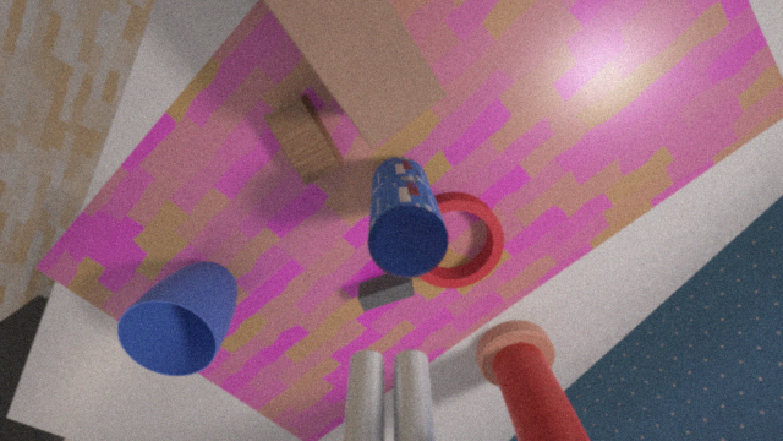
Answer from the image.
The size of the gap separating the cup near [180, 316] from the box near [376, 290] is 5 inches.
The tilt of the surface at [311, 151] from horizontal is 0 deg.
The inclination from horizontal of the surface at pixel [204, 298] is 88 deg.
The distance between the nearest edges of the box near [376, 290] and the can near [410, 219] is 3 inches.
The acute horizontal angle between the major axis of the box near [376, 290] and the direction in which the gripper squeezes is 20 deg.
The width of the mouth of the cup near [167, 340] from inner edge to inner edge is 3 inches.
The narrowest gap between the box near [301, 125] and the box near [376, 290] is 5 inches.
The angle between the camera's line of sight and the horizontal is 66 deg.
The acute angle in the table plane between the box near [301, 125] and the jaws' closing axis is 63 deg.
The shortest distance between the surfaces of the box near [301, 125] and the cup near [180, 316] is 5 inches.
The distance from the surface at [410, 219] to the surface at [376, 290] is 7 inches.
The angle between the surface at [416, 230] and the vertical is 90 deg.
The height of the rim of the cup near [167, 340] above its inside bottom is 3 inches.
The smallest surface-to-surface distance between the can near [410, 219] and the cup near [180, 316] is 6 inches.
